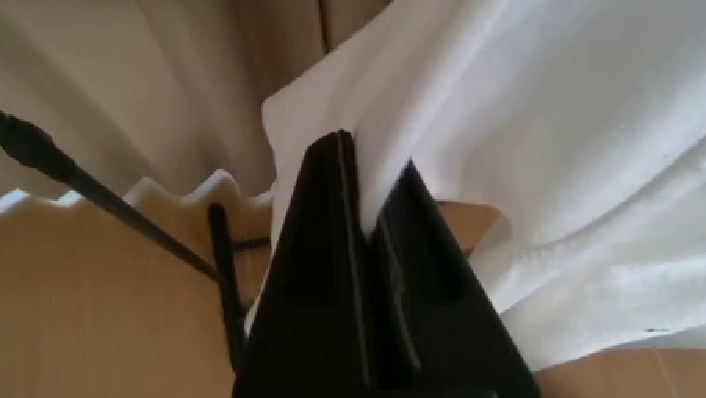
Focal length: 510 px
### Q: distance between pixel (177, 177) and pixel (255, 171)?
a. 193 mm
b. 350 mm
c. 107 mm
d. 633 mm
a.

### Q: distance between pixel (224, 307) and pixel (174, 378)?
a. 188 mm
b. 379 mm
a.

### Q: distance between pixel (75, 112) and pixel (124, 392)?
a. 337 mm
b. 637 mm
b.

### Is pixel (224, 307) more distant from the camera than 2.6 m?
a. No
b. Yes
a.

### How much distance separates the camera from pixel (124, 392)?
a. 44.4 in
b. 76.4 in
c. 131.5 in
a.

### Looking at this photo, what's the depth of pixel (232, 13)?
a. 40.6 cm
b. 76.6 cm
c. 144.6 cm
b.

